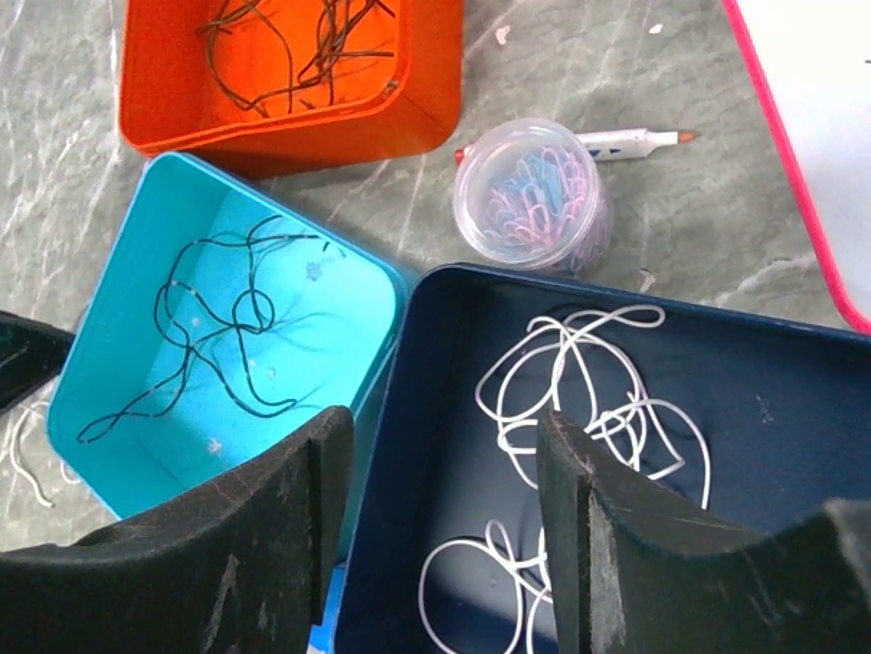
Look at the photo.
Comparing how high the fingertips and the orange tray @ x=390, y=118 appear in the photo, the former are lower.
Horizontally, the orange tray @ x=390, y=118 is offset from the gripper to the left.
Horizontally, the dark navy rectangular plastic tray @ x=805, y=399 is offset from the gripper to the right.
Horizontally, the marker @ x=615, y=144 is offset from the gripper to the right.
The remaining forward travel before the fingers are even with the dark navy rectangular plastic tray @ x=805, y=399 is 2.3 in.
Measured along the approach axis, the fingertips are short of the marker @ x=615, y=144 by 6.5 in.
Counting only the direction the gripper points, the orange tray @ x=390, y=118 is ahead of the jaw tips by 7.2 in.
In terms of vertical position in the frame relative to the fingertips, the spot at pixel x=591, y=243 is further up.
